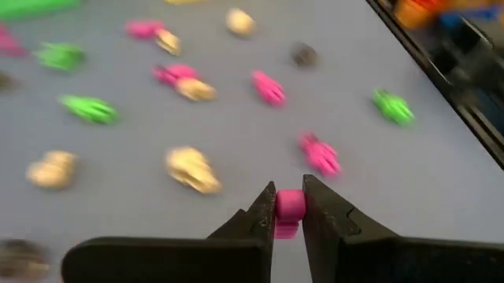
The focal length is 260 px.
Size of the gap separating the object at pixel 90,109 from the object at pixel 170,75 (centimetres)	5
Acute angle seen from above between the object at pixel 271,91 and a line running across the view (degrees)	56
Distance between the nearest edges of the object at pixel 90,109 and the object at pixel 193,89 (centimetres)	5
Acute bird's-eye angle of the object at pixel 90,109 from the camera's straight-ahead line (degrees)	71
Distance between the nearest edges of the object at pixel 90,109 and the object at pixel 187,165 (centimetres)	6
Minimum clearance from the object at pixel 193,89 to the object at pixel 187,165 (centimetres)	5
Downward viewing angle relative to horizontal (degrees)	53
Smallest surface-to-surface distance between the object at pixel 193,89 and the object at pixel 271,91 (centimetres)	3
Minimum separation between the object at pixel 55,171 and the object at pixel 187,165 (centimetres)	6
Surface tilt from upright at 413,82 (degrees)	90
